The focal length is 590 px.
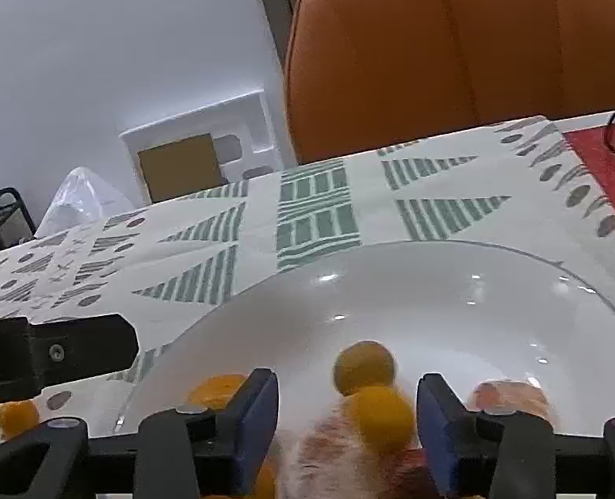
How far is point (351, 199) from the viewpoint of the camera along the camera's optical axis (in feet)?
1.392

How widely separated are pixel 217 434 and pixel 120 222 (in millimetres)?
470

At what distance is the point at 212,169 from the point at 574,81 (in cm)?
122.7

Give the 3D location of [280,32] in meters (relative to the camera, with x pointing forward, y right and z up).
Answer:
(1.587, -0.082, 0.608)

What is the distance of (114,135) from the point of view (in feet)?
5.748

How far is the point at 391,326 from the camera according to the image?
27.4 cm

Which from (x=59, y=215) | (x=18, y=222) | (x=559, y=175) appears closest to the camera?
(x=559, y=175)

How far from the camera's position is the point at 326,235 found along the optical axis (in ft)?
1.286

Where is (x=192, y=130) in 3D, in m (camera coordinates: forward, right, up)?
(1.708, -0.343, 0.351)

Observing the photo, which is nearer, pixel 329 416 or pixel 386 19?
pixel 329 416

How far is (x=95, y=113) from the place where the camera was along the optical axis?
5.647ft

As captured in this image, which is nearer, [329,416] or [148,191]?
[329,416]

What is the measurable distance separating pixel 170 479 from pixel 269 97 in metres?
1.680

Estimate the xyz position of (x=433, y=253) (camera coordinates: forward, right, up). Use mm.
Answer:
(278, 60, -2)

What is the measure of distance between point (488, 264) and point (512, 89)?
0.532 metres

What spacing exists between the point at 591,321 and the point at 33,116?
1.873 metres

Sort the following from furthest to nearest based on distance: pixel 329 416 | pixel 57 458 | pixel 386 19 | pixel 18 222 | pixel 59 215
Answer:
pixel 18 222 → pixel 59 215 → pixel 386 19 → pixel 329 416 → pixel 57 458

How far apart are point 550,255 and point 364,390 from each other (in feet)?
0.460

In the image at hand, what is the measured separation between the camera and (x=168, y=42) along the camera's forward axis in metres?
1.612

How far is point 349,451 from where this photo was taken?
8.18 inches

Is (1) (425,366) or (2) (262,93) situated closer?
(1) (425,366)

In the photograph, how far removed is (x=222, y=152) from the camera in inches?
68.44

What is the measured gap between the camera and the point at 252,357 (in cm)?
27.4
